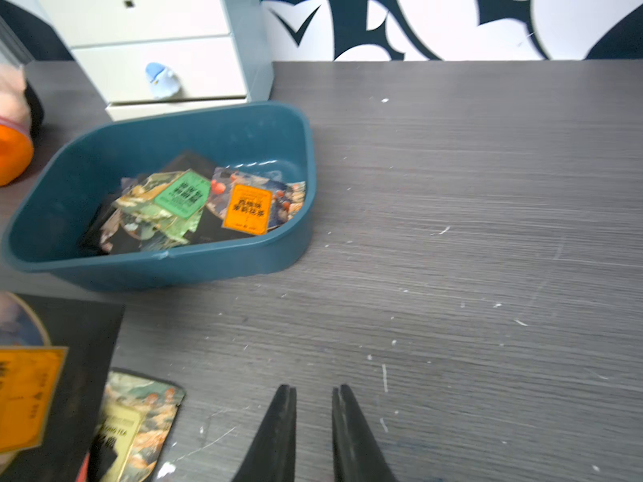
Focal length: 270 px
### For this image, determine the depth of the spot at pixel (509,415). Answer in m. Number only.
0.170

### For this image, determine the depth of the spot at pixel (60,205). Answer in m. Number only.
0.237

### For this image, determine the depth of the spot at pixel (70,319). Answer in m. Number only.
0.142

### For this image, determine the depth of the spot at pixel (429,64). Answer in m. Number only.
0.422

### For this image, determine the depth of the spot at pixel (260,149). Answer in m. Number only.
0.298

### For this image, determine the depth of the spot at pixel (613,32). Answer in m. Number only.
0.377

